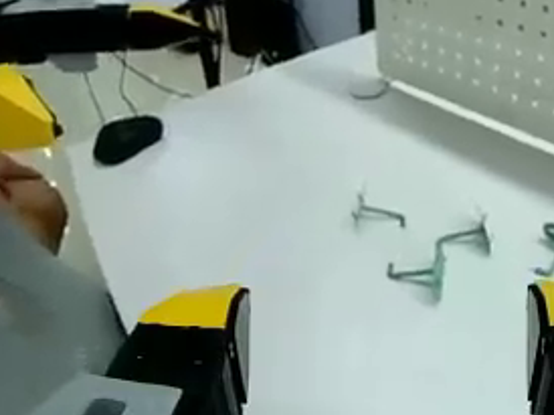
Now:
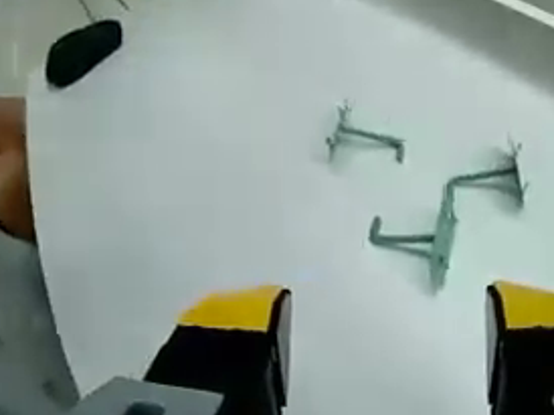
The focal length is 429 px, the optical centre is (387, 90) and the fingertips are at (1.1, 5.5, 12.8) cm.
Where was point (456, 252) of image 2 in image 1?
[446, 284]
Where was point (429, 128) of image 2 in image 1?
[421, 205]
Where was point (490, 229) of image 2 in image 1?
[468, 268]
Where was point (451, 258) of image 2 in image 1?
[443, 286]
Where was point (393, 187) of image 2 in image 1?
[400, 243]
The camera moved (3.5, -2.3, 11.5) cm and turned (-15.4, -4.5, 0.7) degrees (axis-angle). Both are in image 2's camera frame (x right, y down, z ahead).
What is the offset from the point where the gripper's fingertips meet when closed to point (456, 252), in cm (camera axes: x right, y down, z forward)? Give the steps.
In image 1: (446, 284)
Lens distortion: too large to triangulate
Depth by eye ≈ 20.2 cm
Right of the camera ≈ 3.5 cm
Down from the camera ≈ 8.1 cm
From the fingertips = (right, down, depth) - fingertips = (3.5, 8.1, 20.2) - (1.1, 5.5, 12.8) = (2.4, 2.6, 7.4) cm
Between the fingers? no
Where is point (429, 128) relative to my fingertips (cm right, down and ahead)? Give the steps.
In image 1: (421, 205)
Lens distortion: too large to triangulate
Depth by eye ≈ 26.8 cm
Right of the camera = (x - centre x) * depth / focal length = (429 - 387) * 26.8 / 429 = 2.6 cm
Down from the camera = (y - centre y) * depth / focal length = (128 - 90) * 26.8 / 429 = 2.4 cm
From the fingertips = (right, down, depth) - fingertips = (2.6, 2.4, 26.8) - (1.1, 5.5, 12.8) = (1.5, -3.1, 14.0) cm
Between the fingers? no
